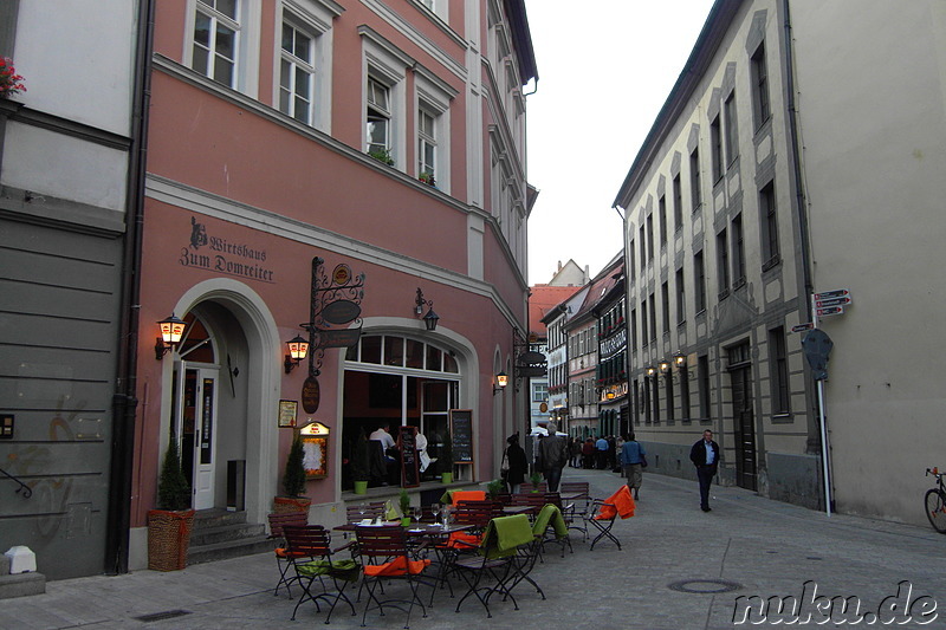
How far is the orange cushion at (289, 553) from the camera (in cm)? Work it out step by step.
Edge pixels: (274, 552), (304, 552)
Physical span ~ 30.4 cm
Span in pixels = 304 - 274 = 30 px
Focal length ~ 820 px
Distance from the camera = focal length * physical span / span in pixels = 820 * 30.4 / 30 = 830.9 cm
